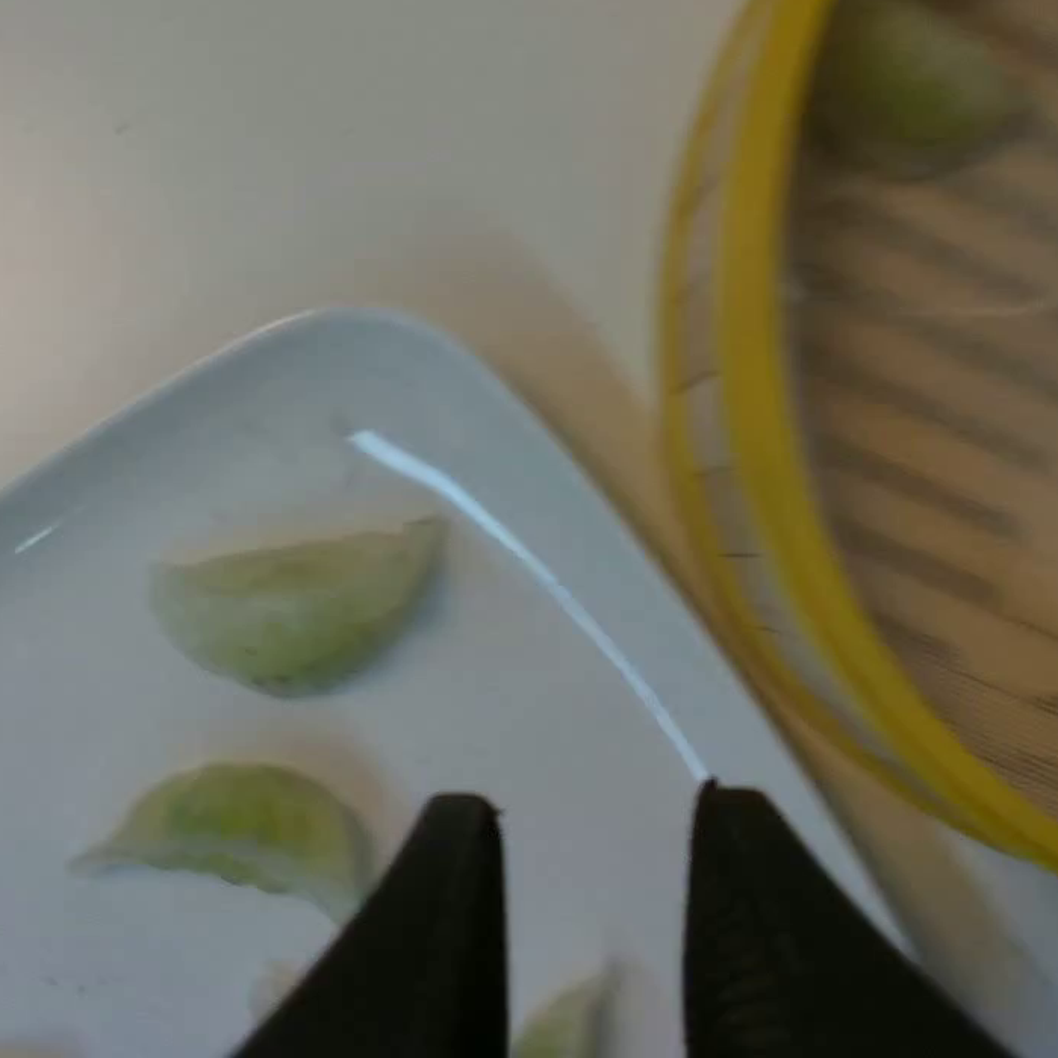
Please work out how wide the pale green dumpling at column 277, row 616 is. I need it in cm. about 3.2 centimeters
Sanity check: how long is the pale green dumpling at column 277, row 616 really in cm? about 5.3 centimeters
